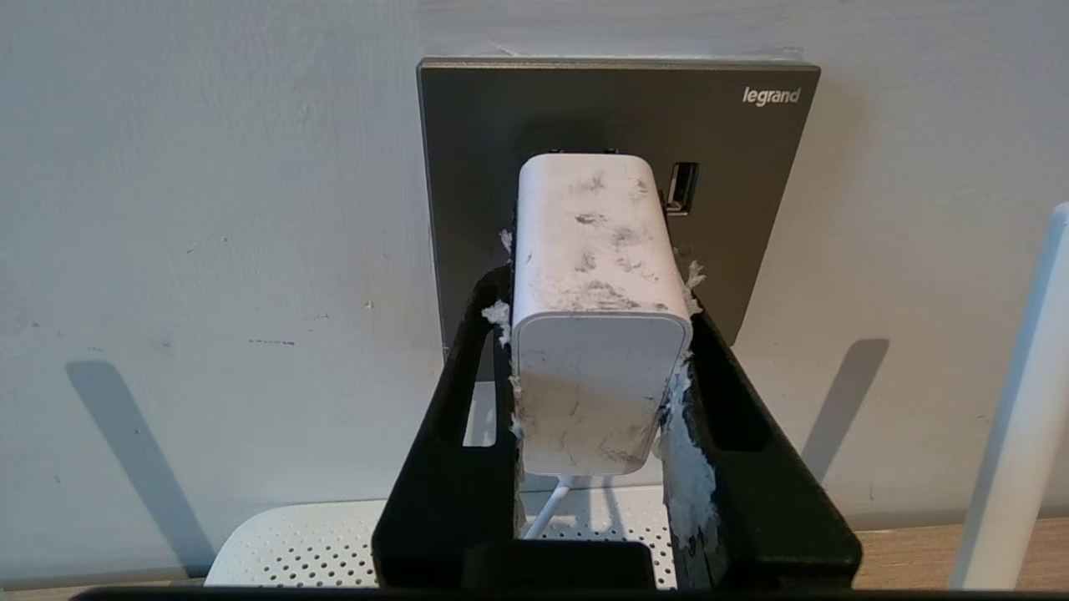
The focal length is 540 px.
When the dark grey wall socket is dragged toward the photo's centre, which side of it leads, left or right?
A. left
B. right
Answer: A
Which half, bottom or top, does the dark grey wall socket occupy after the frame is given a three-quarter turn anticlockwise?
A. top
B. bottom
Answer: B
